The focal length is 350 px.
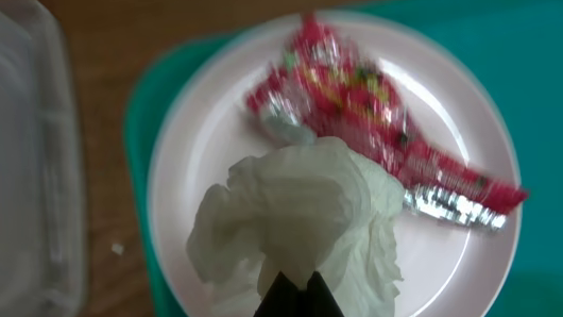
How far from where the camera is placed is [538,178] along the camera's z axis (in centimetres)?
19.2

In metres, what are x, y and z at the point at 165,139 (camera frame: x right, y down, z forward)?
(-0.060, -0.010, 0.183)

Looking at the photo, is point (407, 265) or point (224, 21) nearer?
point (407, 265)

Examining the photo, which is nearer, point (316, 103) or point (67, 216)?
point (316, 103)

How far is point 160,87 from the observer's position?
0.20 m

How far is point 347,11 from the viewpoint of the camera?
21.1 centimetres

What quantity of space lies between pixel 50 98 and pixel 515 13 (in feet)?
0.94

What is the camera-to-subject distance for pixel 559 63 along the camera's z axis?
0.20 meters

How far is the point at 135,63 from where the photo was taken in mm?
214

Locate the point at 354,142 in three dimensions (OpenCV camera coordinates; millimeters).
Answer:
(35, -8, 166)

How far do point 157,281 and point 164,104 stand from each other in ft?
0.32

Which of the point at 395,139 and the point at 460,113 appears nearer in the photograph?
the point at 395,139

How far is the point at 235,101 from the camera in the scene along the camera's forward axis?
0.630 ft

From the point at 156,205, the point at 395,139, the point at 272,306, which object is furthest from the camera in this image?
the point at 156,205

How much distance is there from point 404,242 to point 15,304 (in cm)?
21.8

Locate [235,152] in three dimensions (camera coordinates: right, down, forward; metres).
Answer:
(-0.026, -0.003, 0.196)

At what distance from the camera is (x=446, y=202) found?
0.497 feet

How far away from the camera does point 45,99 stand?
0.697 ft

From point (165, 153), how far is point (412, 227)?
14.0 centimetres

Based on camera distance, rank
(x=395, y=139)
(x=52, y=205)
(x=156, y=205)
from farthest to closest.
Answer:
(x=52, y=205), (x=156, y=205), (x=395, y=139)

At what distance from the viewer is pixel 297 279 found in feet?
0.30

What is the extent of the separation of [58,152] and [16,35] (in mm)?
79

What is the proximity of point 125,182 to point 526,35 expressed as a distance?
25.7cm
